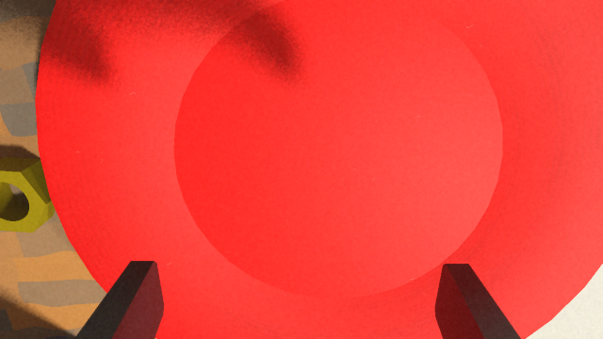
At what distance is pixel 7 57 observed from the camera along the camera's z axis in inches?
7.71

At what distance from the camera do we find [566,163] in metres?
0.193

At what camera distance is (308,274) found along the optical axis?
0.751 feet

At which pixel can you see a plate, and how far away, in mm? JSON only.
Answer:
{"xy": [328, 156], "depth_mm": 204}

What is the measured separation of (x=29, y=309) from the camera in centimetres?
25.0

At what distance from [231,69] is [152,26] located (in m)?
0.036

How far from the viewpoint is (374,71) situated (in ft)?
0.616

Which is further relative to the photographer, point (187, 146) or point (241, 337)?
point (241, 337)

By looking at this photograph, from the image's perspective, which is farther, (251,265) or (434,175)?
(251,265)

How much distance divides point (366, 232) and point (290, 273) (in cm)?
4.7

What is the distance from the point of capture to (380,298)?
0.761 feet

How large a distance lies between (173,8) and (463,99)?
0.423ft

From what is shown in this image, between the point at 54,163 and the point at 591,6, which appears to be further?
the point at 54,163

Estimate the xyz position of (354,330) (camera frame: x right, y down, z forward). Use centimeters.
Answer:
(2.9, 8.7, 23.5)

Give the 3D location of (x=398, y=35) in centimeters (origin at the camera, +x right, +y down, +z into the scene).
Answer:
(4.1, -5.6, 18.2)

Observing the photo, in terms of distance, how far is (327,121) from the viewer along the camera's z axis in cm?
19.7

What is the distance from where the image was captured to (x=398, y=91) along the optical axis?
191mm

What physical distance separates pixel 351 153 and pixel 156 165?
0.304 feet

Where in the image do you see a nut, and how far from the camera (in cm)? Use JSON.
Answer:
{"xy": [34, 189], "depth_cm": 20.2}
